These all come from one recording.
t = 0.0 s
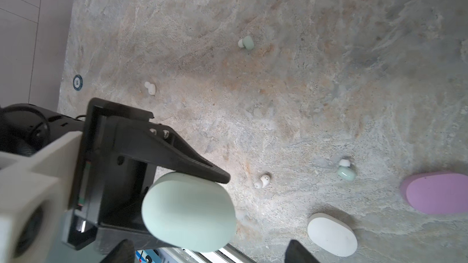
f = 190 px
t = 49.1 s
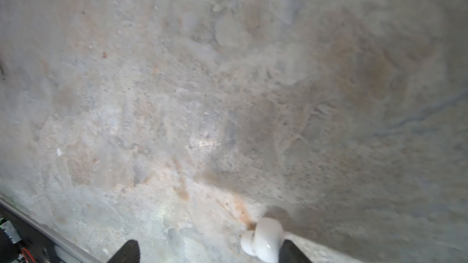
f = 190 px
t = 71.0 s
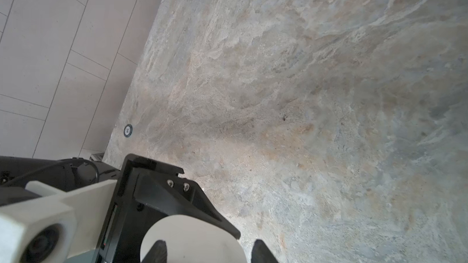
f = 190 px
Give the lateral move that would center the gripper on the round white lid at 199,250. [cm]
0.2 to the left
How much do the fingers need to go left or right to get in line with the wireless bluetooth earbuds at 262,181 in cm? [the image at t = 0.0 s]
9.6 to the right
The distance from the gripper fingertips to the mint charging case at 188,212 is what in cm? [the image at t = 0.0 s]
2.5
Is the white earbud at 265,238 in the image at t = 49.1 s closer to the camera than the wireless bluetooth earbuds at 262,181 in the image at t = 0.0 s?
Yes.
